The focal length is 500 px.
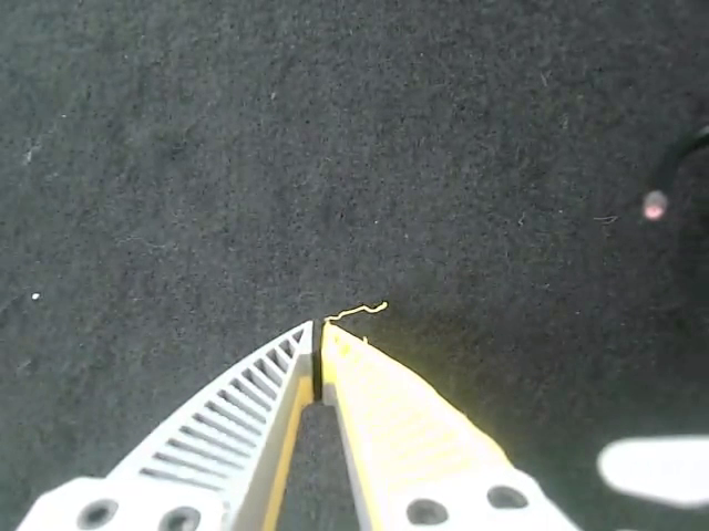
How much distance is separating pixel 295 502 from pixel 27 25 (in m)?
0.192

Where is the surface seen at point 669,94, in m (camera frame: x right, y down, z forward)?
(0.090, -0.045, 0.139)

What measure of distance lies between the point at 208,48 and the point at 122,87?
0.033 metres

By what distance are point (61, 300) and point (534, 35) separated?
0.168 meters

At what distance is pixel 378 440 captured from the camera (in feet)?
0.297

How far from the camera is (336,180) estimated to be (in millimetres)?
153

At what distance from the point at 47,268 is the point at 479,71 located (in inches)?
5.95

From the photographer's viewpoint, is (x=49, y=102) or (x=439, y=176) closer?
(x=439, y=176)

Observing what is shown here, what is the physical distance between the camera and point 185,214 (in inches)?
6.33

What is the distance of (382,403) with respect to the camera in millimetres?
100

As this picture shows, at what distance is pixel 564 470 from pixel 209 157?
13.6cm

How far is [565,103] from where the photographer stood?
14.4 cm

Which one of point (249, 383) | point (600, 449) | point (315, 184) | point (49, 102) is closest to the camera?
point (249, 383)

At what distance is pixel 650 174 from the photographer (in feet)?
0.446

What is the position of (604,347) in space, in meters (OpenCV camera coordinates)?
(0.068, 0.023, 0.131)

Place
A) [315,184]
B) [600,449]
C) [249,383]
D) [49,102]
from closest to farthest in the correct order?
1. [249,383]
2. [600,449]
3. [315,184]
4. [49,102]

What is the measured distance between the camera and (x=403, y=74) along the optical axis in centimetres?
15.4

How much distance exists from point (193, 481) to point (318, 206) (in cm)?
9.0

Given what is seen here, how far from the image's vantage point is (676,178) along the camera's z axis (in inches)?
5.30

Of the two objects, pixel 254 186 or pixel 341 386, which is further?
pixel 254 186

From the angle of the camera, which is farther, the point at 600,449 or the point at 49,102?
the point at 49,102

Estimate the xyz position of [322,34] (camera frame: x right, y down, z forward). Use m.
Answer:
(-0.006, -0.072, 0.162)

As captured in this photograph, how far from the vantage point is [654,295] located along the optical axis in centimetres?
13.1
